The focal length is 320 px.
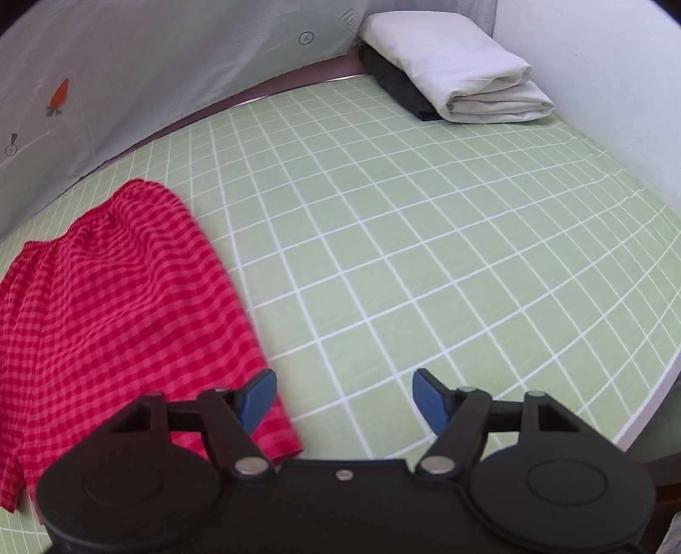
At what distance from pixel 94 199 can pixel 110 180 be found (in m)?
0.045

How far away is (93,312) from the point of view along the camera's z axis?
22.5cm

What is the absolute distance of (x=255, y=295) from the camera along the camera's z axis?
9.12 inches

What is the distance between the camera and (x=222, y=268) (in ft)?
0.779

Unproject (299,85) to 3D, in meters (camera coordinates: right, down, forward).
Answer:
(-0.089, -0.388, 0.490)

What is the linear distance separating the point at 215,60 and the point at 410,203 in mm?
411

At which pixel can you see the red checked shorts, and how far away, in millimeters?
(107, 298), 232 millimeters

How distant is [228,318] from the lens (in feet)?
0.686

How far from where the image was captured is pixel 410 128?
36.7 cm

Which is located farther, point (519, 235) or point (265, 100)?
point (265, 100)

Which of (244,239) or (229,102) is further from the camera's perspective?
(229,102)

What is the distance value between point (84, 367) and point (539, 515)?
0.293 metres

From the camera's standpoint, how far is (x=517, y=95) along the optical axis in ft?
1.145

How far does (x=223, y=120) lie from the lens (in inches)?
17.22

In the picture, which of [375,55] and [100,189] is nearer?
[100,189]

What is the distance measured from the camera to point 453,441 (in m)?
0.063

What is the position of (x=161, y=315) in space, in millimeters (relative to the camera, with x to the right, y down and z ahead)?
(-140, 14, 209)

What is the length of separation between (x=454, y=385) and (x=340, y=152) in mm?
276
